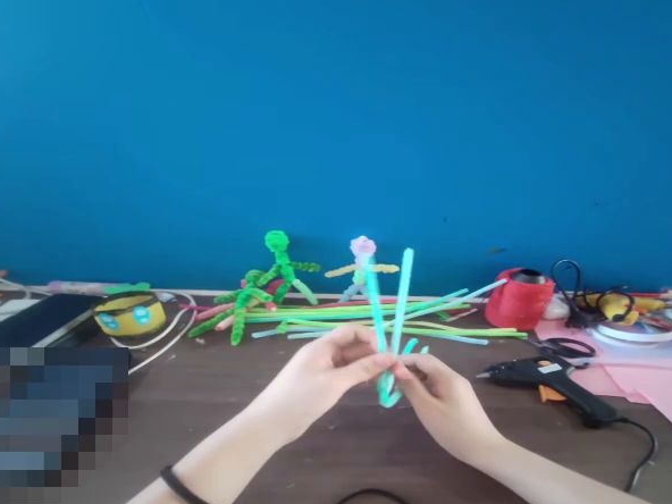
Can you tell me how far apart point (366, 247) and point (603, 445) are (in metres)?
0.35

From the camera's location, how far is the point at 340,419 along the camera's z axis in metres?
0.30

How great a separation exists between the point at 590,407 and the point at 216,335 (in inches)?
16.02

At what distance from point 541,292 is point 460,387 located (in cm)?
21.4

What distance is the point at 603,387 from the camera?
32.1 centimetres

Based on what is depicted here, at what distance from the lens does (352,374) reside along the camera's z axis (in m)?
0.23

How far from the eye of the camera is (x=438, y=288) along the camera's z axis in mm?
1487

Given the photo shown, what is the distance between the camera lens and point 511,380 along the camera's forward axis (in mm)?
329

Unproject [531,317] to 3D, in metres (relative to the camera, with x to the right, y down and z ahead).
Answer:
(0.239, 0.105, 0.411)

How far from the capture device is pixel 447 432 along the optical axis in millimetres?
241

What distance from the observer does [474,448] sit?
9.07 inches

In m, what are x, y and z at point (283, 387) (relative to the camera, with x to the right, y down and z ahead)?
(-0.035, 0.117, 0.224)

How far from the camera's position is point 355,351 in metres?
0.26

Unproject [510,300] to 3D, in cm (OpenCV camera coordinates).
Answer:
(21.1, 7.7, 41.3)

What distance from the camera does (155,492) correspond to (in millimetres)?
175
